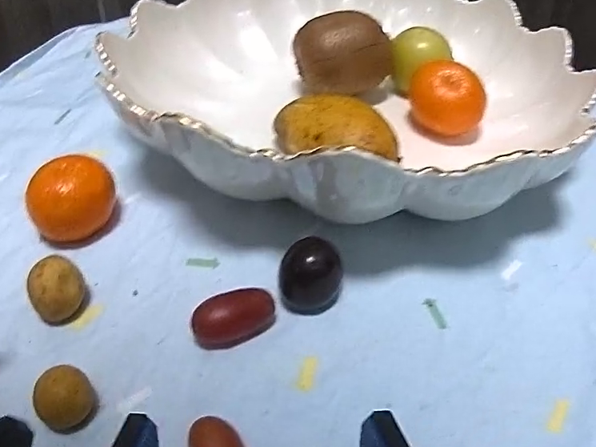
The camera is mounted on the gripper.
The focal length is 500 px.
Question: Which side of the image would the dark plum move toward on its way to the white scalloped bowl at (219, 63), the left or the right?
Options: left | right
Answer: left

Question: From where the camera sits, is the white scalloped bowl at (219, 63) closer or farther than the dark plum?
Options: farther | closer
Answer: farther

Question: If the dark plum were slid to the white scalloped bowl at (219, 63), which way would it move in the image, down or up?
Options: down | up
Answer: up

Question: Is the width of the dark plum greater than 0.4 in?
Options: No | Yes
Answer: Yes

